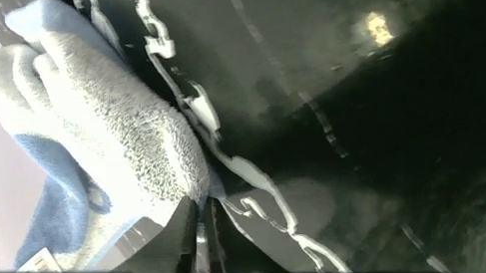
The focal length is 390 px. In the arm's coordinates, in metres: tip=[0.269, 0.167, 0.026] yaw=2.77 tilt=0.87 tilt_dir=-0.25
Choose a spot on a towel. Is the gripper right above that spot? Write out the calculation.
Towel: pixel (120, 155)
Going straight down, the gripper lands at: (235, 179)
Gap right in the picture ≈ -0.037 m
Gap up in the picture ≈ 0.004 m
Picture right, in the arm's axes = (cos(yaw), sin(yaw)) = (cos(2.77), sin(2.77)) = (-0.932, 0.363)
Picture up, in the arm's axes = (-sin(yaw), cos(yaw)) = (-0.363, -0.932)
Move = gap right × picture right + gap up × picture up = -0.037 × (-0.932, 0.363) + 0.004 × (-0.363, -0.932) = (0.033, -0.017) m
Goal = tip + move = (0.269, 0.167) + (0.033, -0.017) = (0.302, 0.150) m
Length of the move = √(0.033² + (-0.017)²) = 0.037 m
Lined up (within 0.02 m)? 0.037 ≥ 0.02, so no
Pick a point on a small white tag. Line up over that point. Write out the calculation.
Small white tag: pixel (43, 262)
Going straight down, the gripper lands at: (235, 179)
Gap right in the picture ≈ -0.147 m
Gap up in the picture ≈ -0.230 m
Picture right, in the arm's axes = (cos(yaw), sin(yaw)) = (cos(2.77), sin(2.77)) = (-0.932, 0.363)
Picture up, in the arm's axes = (-sin(yaw), cos(yaw)) = (-0.363, -0.932)
Move = gap right × picture right + gap up × picture up = -0.147 × (-0.932, 0.363) + (-0.230) × (-0.363, -0.932) = (0.220, 0.161) m
Goal = tip + move = (0.269, 0.167) + (0.220, 0.161) = (0.489, 0.328) m
Length of the move = √(0.220² + 0.161²) = 0.273 m
Lined up before moving (within 0.02 m)? 0.273 ≥ 0.02, so no
